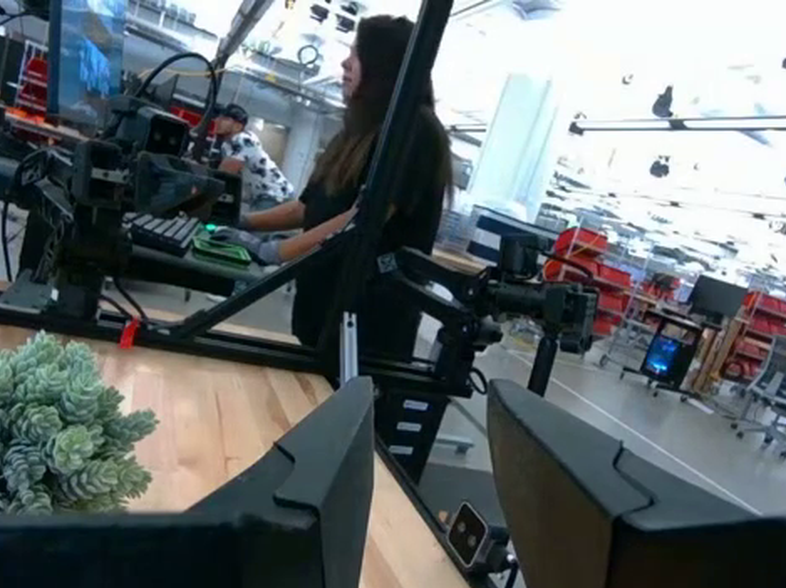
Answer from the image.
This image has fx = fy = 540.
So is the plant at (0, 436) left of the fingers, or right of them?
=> left
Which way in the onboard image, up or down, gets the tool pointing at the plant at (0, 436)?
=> down
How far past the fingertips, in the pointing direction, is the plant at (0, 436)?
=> 5.3 inches
